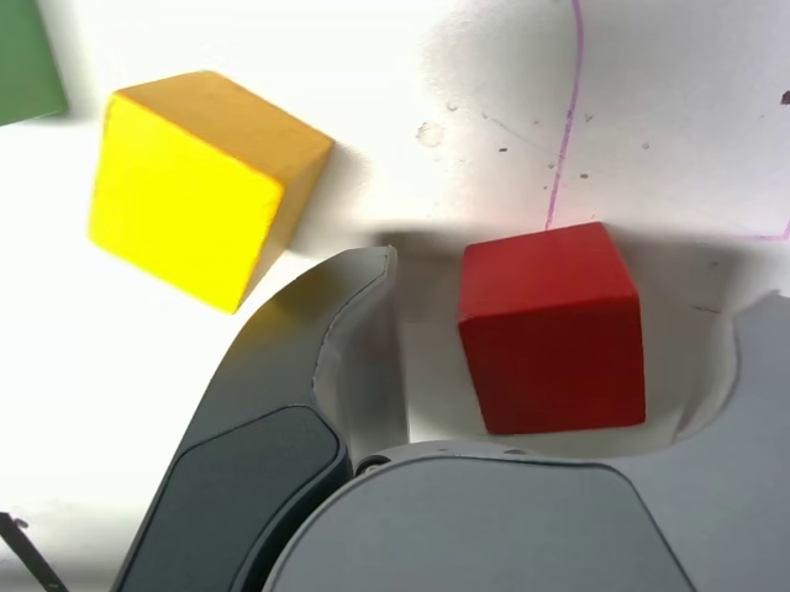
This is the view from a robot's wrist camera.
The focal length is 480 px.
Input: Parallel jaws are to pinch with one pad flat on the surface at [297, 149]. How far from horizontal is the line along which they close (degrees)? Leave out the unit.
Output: 1
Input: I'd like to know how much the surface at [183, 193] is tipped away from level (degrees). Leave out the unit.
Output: 1
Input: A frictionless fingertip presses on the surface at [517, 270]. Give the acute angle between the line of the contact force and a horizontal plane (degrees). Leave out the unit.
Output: 1
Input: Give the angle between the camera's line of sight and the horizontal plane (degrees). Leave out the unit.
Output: 57
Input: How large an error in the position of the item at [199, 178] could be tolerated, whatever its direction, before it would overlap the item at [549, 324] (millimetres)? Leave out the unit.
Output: 45
